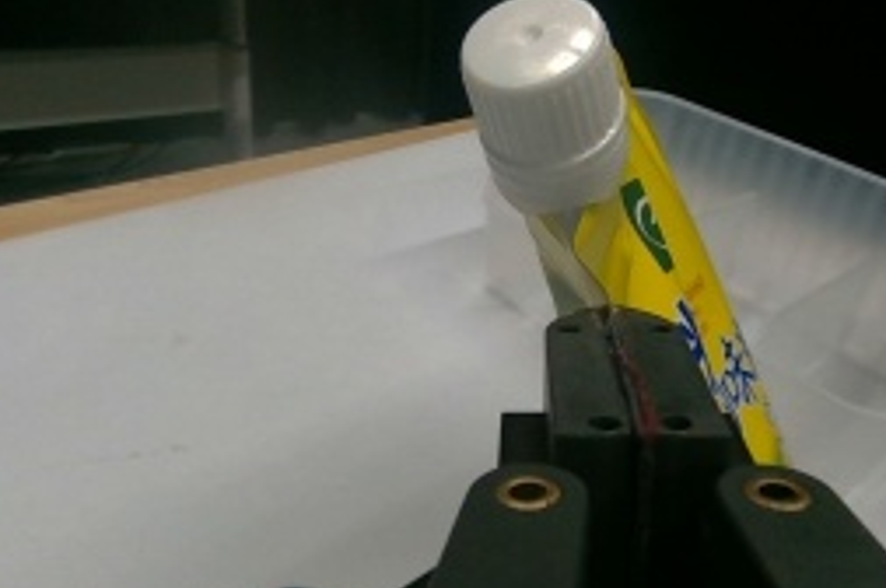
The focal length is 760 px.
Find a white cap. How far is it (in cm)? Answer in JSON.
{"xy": [541, 71], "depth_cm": 10.5}
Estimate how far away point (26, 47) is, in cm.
141.5
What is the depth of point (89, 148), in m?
1.636
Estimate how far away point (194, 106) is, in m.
1.675
